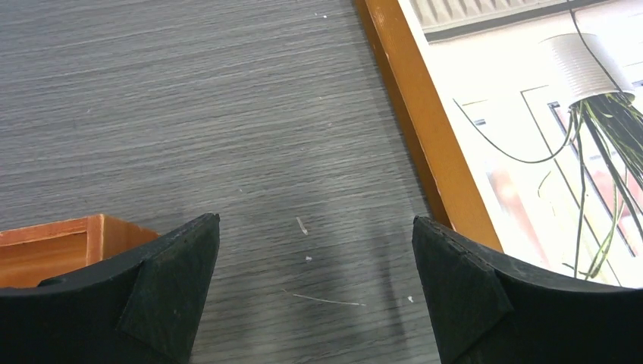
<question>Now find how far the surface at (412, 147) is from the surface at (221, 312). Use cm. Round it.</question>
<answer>13 cm</answer>
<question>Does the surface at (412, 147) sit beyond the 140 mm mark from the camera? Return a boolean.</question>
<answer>true</answer>
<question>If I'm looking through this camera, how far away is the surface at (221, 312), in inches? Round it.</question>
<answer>6 in</answer>
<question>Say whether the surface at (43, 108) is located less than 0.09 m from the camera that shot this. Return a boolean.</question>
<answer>false</answer>
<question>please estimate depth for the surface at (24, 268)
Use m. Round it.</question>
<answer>0.17 m</answer>
